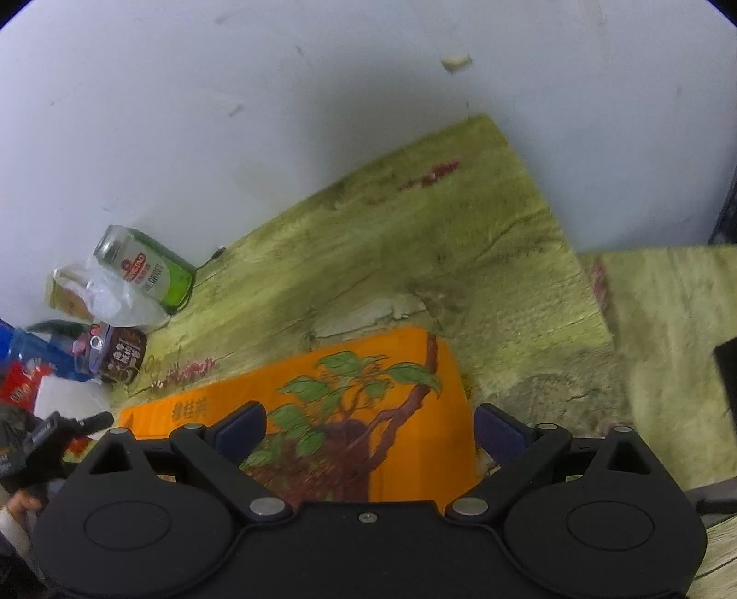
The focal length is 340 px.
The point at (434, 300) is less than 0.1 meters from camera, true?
no
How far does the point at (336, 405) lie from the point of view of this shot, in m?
I'd say 0.177 meters.
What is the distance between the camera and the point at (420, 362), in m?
The camera is 0.163 meters from the point at (420, 362).
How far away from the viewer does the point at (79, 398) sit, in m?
0.468 meters or so.
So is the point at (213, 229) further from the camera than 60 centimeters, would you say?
no
